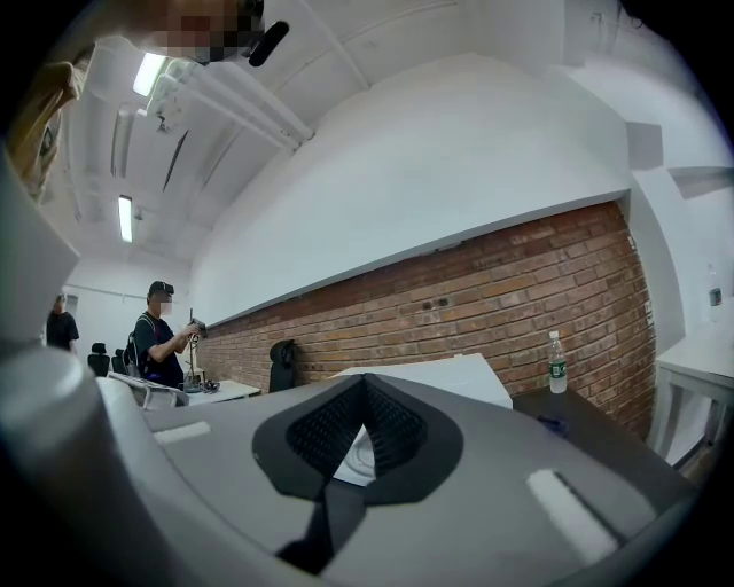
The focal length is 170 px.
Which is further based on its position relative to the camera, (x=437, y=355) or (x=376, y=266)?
(x=376, y=266)

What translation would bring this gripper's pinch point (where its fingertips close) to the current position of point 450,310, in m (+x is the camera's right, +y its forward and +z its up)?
(0.359, 0.593, -0.029)

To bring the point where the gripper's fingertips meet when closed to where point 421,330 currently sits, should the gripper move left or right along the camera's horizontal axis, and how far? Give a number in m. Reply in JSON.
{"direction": "right", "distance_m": 0.246}

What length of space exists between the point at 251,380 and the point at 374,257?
64.11 inches

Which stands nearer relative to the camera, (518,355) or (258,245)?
(518,355)

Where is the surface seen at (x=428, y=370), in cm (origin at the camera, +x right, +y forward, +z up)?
(15.7, 41.2, -20.8)

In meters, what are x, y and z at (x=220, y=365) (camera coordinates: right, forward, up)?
(-1.962, 1.794, -0.991)

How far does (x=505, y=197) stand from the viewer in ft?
1.71

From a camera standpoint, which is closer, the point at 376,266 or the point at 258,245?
the point at 376,266

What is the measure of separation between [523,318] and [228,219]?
300.2 cm

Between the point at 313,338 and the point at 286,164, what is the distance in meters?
1.56

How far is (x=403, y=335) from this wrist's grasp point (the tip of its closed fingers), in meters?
0.71

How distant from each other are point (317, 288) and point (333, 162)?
2.790 feet

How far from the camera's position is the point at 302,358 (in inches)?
42.00

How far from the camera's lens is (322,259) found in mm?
894

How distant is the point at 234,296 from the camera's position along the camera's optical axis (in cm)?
139.8

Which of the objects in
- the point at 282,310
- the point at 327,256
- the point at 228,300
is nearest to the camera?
the point at 327,256

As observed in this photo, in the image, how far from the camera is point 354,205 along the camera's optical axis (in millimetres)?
844

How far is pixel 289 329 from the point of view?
1.16m

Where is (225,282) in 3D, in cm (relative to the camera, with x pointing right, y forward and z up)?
(-154.4, 156.7, 9.0)

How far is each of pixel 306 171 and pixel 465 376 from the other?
1.51 metres

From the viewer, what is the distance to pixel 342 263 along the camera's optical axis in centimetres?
83.1

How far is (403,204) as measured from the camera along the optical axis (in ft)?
2.36

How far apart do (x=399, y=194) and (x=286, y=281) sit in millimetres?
816

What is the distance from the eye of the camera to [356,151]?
91.1 centimetres

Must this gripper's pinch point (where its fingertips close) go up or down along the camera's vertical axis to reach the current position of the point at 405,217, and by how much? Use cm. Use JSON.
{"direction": "up", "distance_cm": 37.3}

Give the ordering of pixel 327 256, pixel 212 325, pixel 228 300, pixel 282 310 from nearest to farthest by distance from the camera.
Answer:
pixel 327 256 < pixel 282 310 < pixel 228 300 < pixel 212 325
